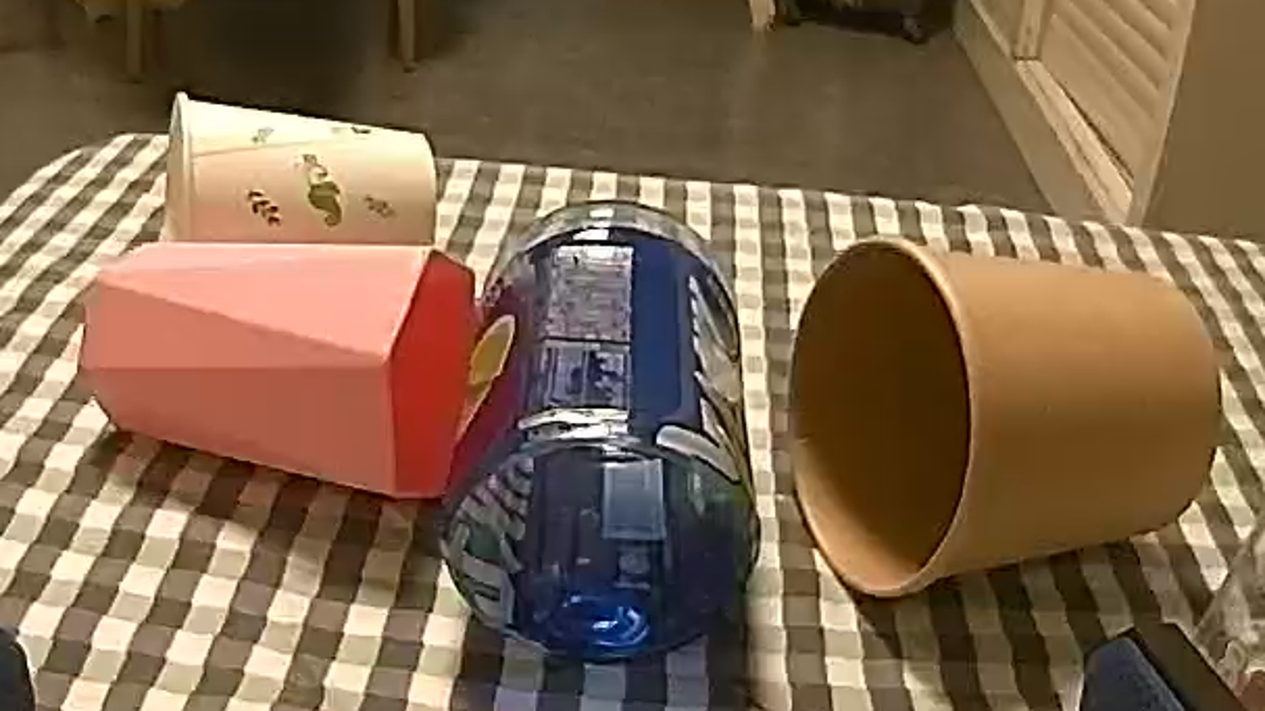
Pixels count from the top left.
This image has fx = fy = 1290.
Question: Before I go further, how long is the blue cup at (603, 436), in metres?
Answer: It comes to about 0.113 metres.

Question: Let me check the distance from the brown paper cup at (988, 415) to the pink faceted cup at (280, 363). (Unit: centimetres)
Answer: About 16.4 centimetres apart.

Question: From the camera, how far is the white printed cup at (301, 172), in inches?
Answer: About 15.1 inches from the camera.

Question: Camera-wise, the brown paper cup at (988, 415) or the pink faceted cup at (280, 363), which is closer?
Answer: The closer one is the brown paper cup.

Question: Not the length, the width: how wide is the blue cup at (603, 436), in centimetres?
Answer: My estimate is 6.0 centimetres.

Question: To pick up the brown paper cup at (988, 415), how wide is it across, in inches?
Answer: It's about 2.9 inches across.

